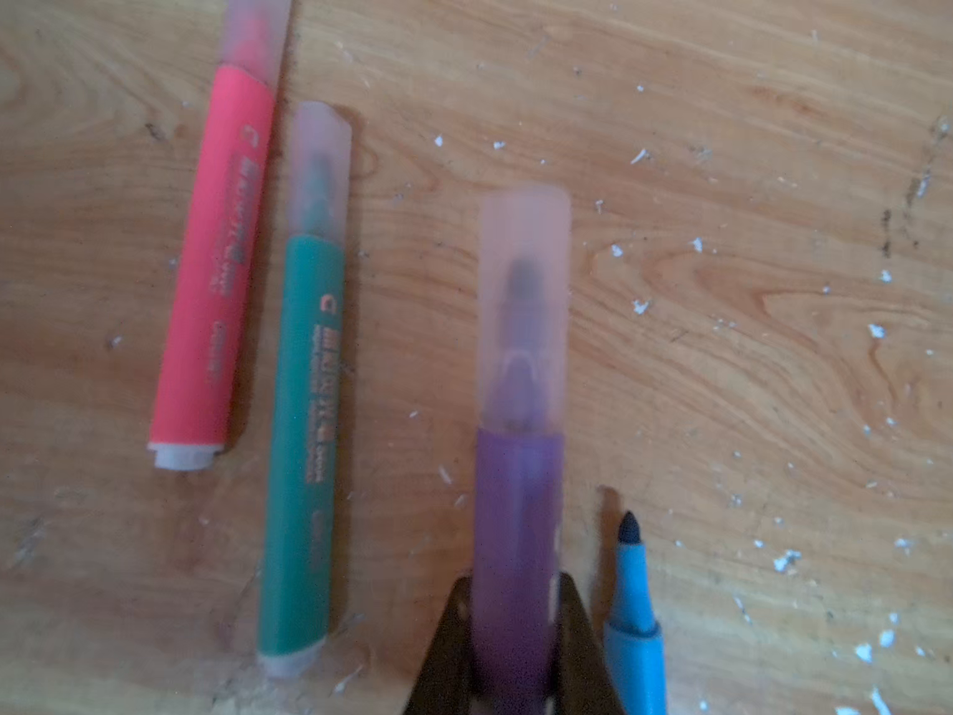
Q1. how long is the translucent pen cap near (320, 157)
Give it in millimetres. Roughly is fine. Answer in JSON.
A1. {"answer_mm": 35}

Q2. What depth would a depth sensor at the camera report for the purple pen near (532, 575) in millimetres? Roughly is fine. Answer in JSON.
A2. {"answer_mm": 72}

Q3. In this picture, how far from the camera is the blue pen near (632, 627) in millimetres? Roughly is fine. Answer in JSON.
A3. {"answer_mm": 106}

